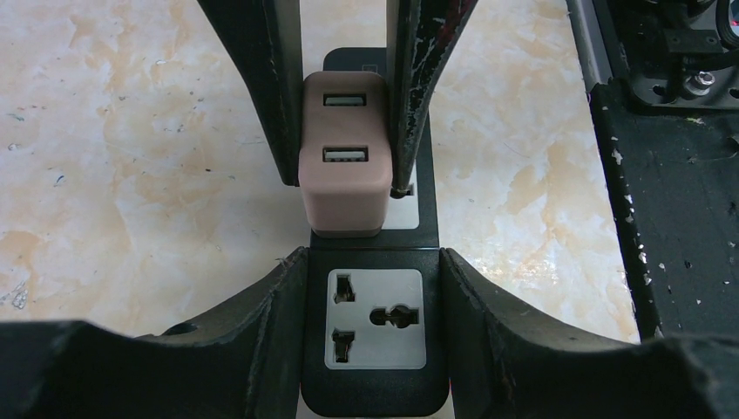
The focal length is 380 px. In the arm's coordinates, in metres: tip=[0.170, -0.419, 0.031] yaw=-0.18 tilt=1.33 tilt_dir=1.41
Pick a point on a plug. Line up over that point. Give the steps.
Plug: pixel (345, 165)
Going straight down, the gripper lands at: (375, 258)
Error right in the picture ≈ -0.005 m
Error up in the picture ≈ 0.007 m
Picture right, in the arm's axes = (cos(yaw), sin(yaw)) = (cos(-0.18), sin(-0.18)) = (0.984, -0.179)
Picture up, in the arm's axes = (-sin(yaw), cos(yaw)) = (0.179, 0.984)
Move = error right × picture right + error up × picture up = -0.005 × (0.984, -0.179) + 0.007 × (0.179, 0.984) = (-0.004, 0.008) m
Goal = tip + move = (0.170, -0.419) + (-0.004, 0.008) = (0.166, -0.411) m
Distance to move = √((-0.004)² + 0.008²) = 0.009 m
Lined up before moving (within 0.02 m)? 0.009 < 0.02, so yes
